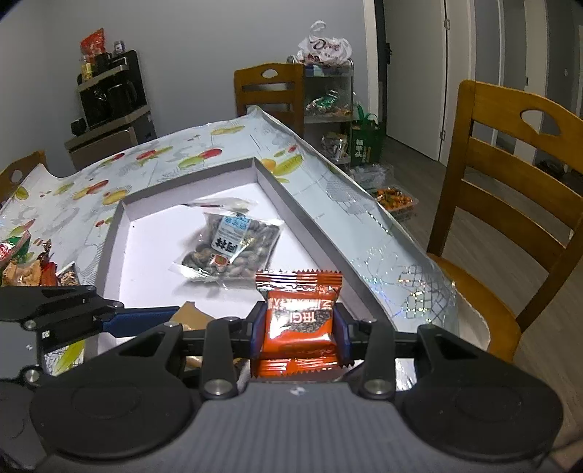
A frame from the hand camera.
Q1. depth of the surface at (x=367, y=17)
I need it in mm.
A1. 1169 millimeters.

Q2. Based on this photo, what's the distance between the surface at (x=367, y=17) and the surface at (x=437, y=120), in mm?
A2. 1256 millimeters.

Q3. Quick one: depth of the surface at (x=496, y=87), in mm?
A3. 402 millimeters.

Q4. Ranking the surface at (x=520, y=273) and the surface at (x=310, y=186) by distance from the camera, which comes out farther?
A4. The surface at (x=520, y=273).

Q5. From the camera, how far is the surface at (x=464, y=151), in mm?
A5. 541 millimeters.

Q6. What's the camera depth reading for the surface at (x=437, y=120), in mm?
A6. 2051 millimeters.

